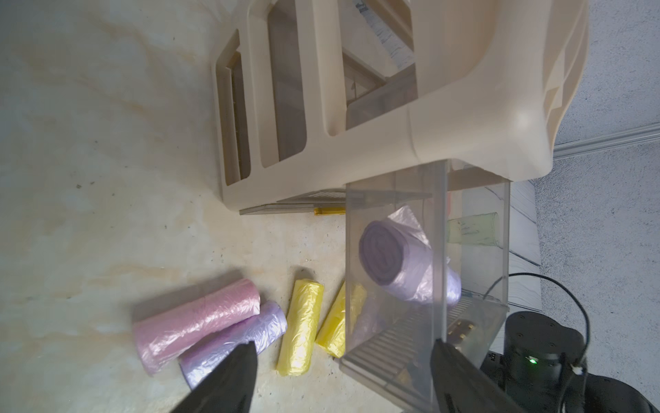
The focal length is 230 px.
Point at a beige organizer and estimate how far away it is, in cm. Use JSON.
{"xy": [328, 116], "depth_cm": 13.3}
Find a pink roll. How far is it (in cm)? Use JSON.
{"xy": [166, 333], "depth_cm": 18.3}
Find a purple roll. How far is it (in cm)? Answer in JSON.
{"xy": [262, 329], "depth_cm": 23.7}
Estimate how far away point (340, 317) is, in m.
0.330
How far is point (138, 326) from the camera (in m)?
0.179
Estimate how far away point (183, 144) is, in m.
0.223
